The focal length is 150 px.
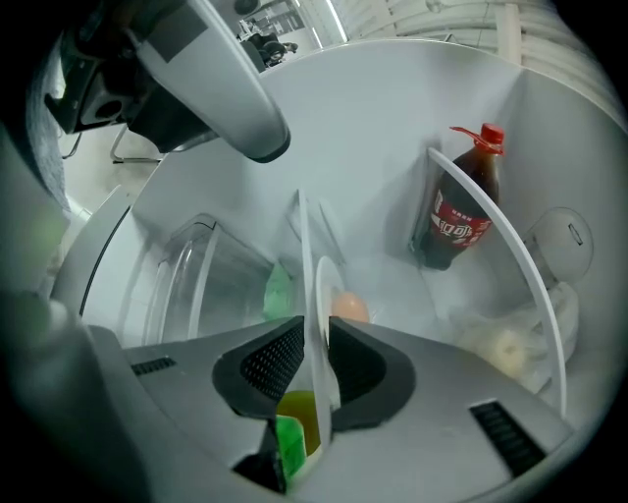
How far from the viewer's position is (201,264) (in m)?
0.190

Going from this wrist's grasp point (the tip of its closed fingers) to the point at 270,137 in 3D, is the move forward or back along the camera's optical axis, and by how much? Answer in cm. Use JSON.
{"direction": "back", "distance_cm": 5.7}

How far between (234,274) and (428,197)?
476 mm

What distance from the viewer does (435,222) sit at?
0.217m

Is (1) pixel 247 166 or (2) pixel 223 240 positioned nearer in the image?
(1) pixel 247 166

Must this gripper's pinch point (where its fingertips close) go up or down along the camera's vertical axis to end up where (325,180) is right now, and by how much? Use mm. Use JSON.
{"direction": "up", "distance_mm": 149}

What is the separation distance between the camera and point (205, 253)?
0.201m

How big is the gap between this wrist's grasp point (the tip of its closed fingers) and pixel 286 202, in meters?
0.174

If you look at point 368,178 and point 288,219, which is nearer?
point 368,178

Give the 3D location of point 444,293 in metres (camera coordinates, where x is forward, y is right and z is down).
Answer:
(0.281, 0.308, 0.109)

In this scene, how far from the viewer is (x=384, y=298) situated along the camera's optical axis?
33.8 cm

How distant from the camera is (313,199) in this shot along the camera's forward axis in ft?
0.743

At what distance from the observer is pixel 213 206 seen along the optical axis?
8.06 inches

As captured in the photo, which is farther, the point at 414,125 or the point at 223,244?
the point at 223,244

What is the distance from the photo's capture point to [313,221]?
264 mm

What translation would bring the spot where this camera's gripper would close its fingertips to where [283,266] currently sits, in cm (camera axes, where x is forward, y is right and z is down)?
(26.1, -7.4, -0.5)

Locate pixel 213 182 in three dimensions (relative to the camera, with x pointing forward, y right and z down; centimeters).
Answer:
(17.3, -14.1, -9.1)

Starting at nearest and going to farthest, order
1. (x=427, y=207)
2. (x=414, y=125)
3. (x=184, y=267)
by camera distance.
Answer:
(x=414, y=125) → (x=184, y=267) → (x=427, y=207)

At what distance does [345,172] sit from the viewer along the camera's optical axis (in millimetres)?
192

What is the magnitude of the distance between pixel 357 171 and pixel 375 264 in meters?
0.269

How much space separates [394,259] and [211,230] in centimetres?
42.4

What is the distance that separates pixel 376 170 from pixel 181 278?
1.023 feet

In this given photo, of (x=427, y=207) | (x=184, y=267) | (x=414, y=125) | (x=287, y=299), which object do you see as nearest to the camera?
(x=414, y=125)

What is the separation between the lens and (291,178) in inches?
7.54

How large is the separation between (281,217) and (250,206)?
54mm

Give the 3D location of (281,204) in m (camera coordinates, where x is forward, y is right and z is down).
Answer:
(0.226, -0.053, -0.067)

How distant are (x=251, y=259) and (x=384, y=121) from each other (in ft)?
1.143
